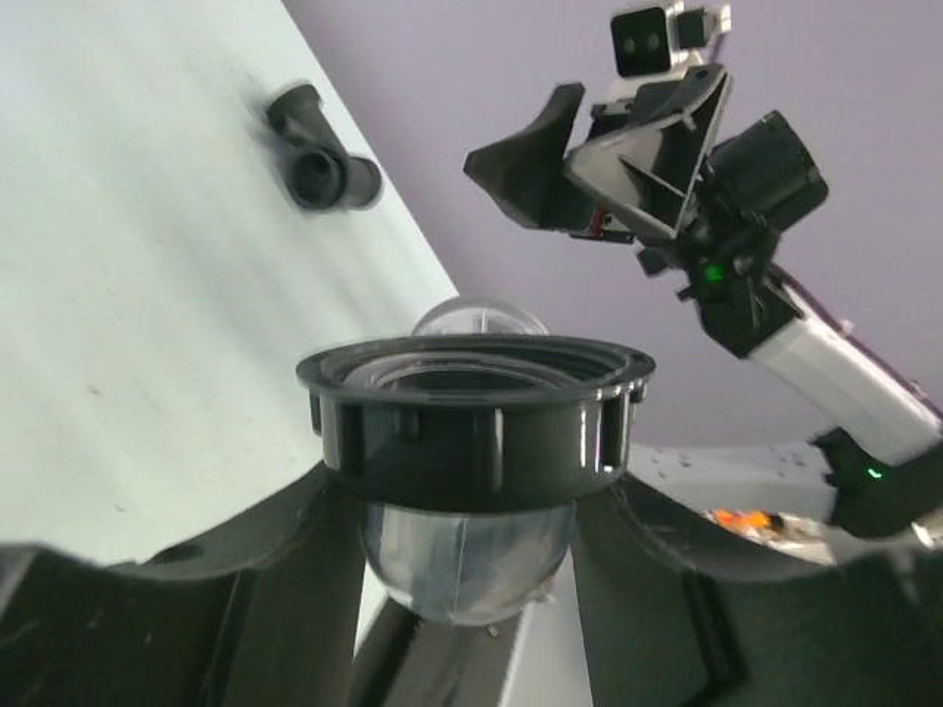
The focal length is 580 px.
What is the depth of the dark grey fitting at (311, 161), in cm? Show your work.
Physical size ≈ 6.9 cm
Opposite edges: (286, 182), (339, 140)
Apparent size = √((339 - 286)² + (182 - 140)²) = 68 px
Distance = focal length × physical size / apparent size = 580 × 6.9 / 68 = 58.9 cm
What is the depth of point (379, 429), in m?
0.098
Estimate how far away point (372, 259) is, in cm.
66.0
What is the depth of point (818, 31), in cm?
65.7
